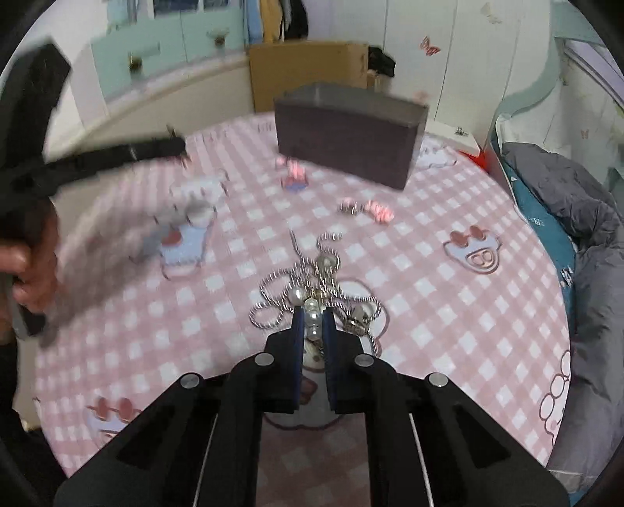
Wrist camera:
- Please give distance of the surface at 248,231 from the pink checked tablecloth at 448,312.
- I get 15.7 cm.
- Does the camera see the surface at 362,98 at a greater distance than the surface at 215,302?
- Yes
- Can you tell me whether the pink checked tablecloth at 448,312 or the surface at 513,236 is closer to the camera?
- Pretty sure it's the pink checked tablecloth at 448,312.
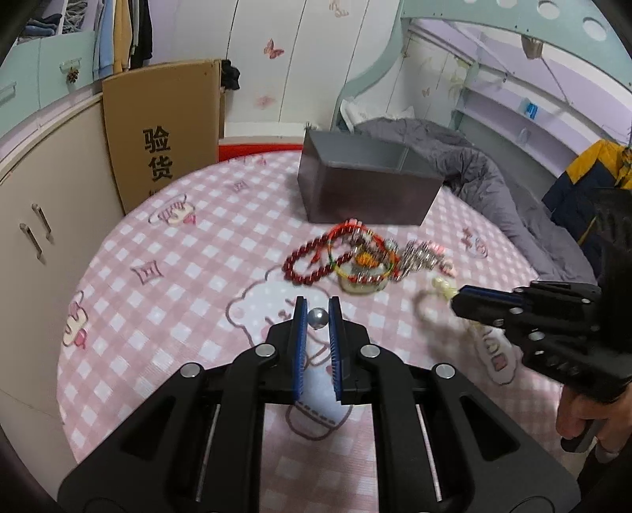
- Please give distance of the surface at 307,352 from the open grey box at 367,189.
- I get 15.5 cm.
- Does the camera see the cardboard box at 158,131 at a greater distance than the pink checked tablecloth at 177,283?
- Yes
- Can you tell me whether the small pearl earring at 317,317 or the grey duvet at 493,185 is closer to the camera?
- Pretty sure it's the small pearl earring.
